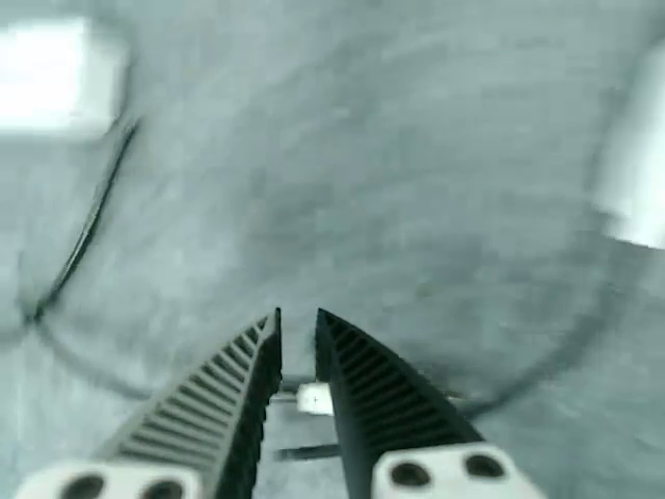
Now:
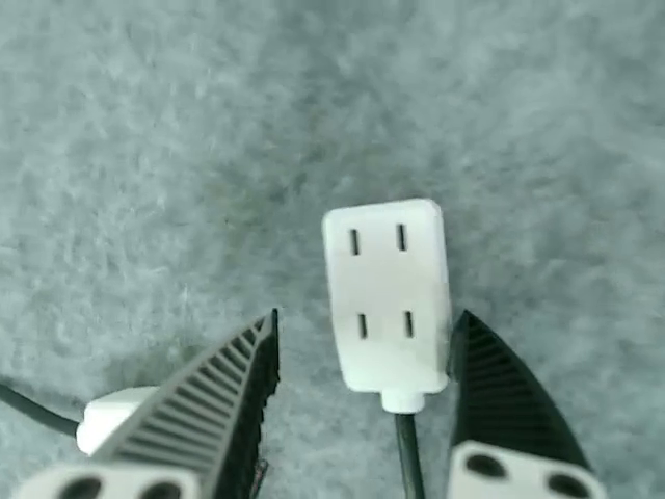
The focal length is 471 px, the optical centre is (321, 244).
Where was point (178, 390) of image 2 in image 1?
on the gripper
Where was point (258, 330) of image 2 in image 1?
on the gripper
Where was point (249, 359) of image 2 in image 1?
on the gripper
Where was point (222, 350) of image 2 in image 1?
on the gripper
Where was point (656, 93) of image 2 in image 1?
out of view
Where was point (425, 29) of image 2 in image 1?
out of view
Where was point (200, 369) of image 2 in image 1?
on the gripper
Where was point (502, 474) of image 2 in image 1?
on the gripper
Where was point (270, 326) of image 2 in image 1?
on the gripper
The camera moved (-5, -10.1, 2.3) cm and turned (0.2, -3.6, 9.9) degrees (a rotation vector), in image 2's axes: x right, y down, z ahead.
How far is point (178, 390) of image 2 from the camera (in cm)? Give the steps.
Same point in image 1: it moves with the camera, so can't triangulate
Depth ~ 9.4 cm
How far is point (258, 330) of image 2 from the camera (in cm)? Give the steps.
Same point in image 1: it moves with the camera, so can't triangulate
Depth ~ 11.6 cm
